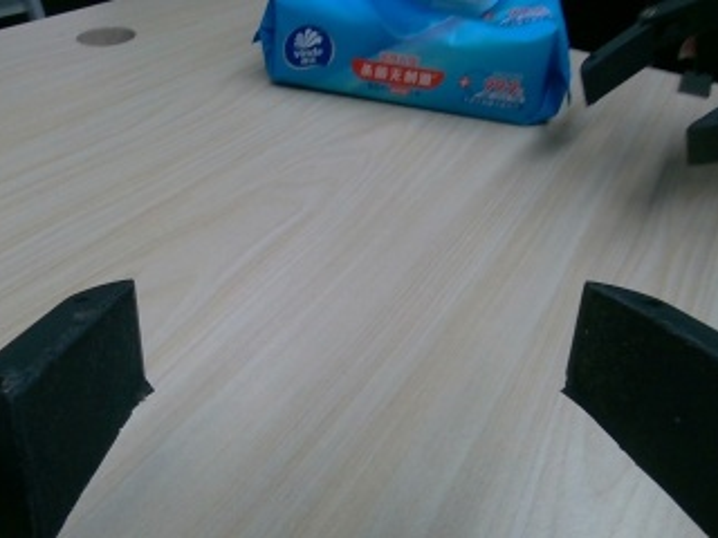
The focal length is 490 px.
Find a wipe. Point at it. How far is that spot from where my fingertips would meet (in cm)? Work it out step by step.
Where the fingertips would meet: pixel (353, 301), depth ≈ 11.4 cm
Wipe: pixel (461, 57), depth ≈ 30.3 cm
Ahead = object depth − fingertip depth = 30.3 − 11.4 = 18.9 cm
Right of the fingertips ≈ 8.3 cm
Down from the fingertips ≈ -14.0 cm
Total distance = √(ahead² + right² + down²) = √(18.9² + 8.3² + (-14.0)²) = 24.9 cm
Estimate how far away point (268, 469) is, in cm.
15.4
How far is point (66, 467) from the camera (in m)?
0.070
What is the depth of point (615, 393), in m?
0.087
